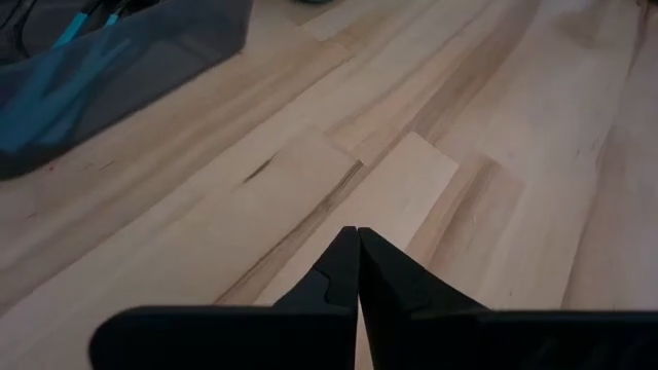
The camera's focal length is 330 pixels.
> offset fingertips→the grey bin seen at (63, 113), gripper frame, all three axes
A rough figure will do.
14 cm left; 3 cm up; 7 cm forward
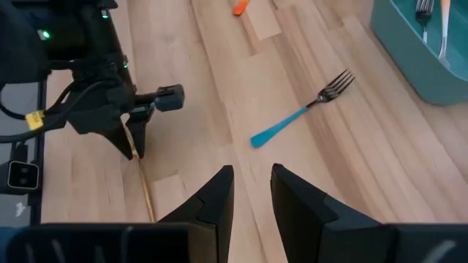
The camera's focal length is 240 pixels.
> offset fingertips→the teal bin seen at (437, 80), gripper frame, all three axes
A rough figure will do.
23 cm right; 2 cm up; 18 cm forward
